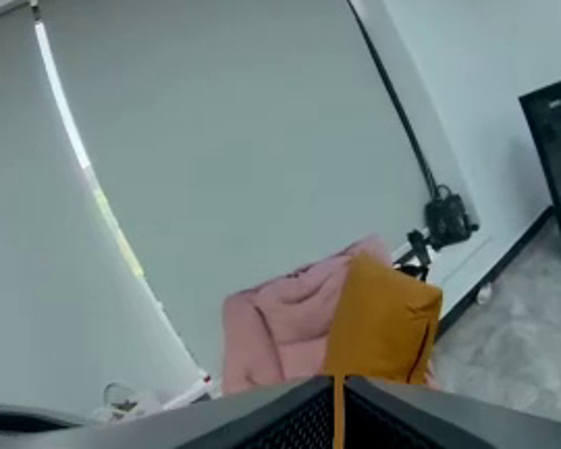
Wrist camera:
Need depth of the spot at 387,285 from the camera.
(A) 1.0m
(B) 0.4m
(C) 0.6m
(C)
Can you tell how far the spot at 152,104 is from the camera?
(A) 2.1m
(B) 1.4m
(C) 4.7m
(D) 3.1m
(B)
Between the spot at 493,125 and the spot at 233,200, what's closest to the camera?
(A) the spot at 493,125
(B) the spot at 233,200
(B)
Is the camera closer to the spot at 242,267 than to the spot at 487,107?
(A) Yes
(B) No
(A)
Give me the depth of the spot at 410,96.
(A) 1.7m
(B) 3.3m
(A)
